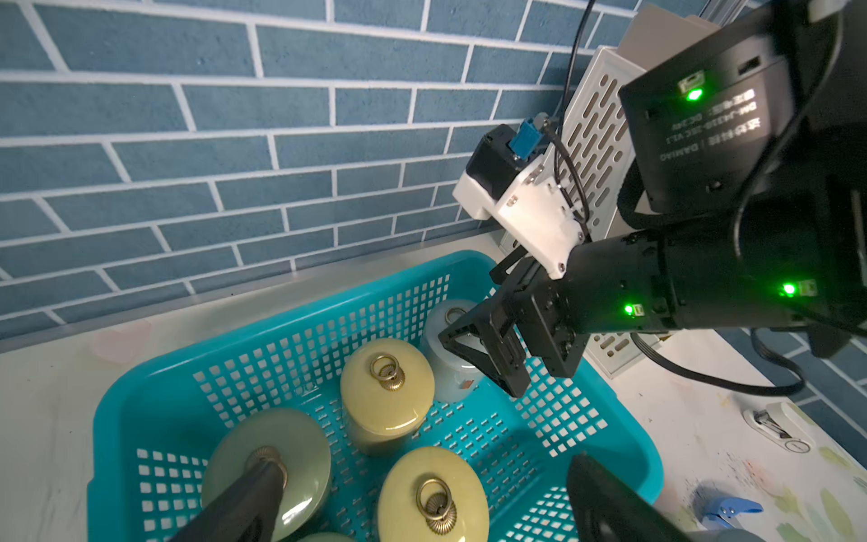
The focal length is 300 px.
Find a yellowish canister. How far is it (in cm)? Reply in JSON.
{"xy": [386, 380], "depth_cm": 24.9}
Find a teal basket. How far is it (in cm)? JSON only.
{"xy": [179, 401], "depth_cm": 23.5}
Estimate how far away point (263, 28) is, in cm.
24.3
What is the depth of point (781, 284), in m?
0.11
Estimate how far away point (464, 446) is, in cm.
32.7
